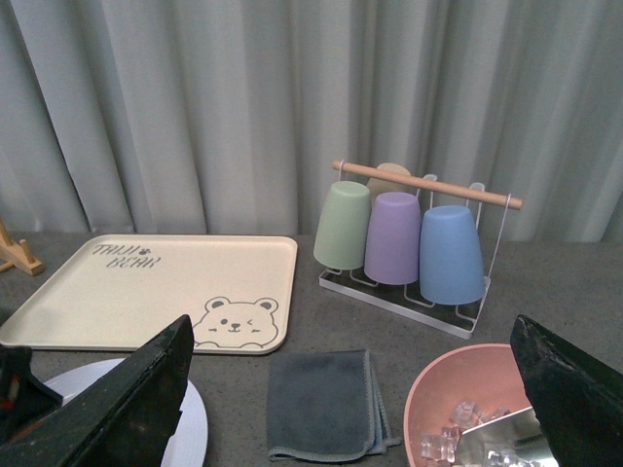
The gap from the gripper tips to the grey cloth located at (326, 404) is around 0.351 metres.
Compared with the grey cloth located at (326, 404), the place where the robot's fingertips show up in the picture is higher.
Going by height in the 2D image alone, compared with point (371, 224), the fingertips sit lower.
